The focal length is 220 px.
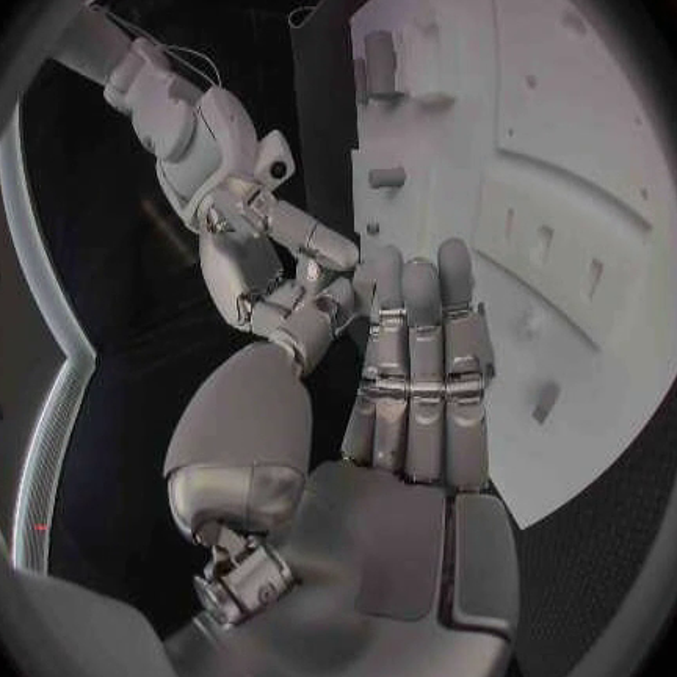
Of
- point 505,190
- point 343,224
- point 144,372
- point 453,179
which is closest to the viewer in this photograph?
point 505,190

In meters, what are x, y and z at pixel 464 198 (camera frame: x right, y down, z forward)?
(0.103, -0.092, 0.144)

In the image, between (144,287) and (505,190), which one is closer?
(505,190)

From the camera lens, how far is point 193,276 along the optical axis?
1237mm

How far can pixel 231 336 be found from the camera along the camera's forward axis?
3.947 feet

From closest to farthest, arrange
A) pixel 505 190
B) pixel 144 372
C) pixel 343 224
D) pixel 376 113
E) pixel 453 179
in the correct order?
pixel 505 190
pixel 453 179
pixel 376 113
pixel 343 224
pixel 144 372

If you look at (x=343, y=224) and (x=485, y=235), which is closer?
(x=485, y=235)

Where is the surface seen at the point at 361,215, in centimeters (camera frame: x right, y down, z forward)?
(3.4, -14.6, 29.9)

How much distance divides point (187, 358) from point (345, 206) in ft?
3.928

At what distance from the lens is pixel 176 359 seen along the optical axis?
1.081 m

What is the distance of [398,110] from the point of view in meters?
0.173

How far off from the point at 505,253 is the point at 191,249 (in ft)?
4.956

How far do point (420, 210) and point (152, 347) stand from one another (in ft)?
5.451

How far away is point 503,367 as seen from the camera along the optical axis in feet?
0.491

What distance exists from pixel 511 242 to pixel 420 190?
0.097 meters

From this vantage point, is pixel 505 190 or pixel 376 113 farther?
pixel 376 113

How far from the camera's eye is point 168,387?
3.112 feet

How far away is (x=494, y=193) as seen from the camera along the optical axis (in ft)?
0.381

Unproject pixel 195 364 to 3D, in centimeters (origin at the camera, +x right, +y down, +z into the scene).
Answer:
(-82.2, 11.7, 106.3)

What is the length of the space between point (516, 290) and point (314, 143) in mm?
504

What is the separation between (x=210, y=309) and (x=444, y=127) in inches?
63.03

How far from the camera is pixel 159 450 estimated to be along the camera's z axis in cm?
72.2

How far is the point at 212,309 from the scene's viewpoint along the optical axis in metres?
1.379
